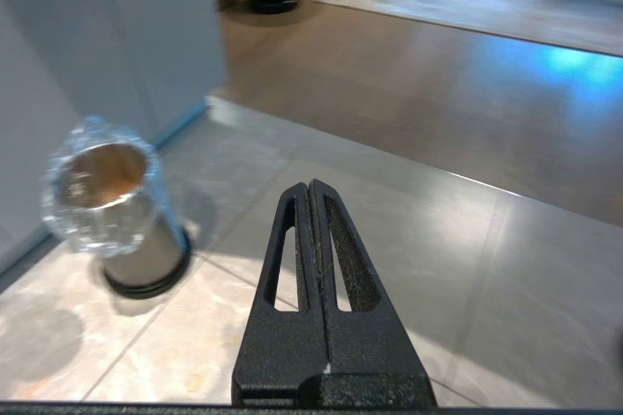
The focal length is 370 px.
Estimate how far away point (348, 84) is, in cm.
139.1
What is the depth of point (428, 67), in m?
1.44
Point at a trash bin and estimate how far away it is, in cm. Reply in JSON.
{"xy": [107, 208], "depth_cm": 65.1}
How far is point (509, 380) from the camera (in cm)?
70.1
